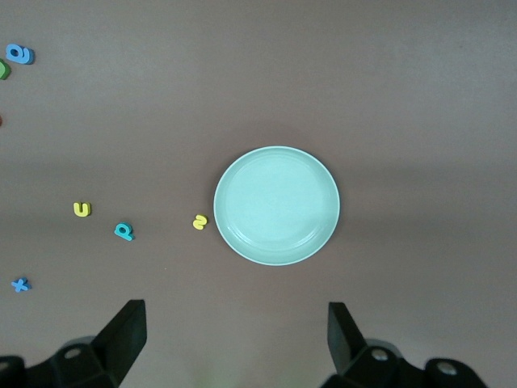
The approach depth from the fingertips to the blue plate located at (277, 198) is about 350 mm.
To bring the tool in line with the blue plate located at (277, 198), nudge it right.
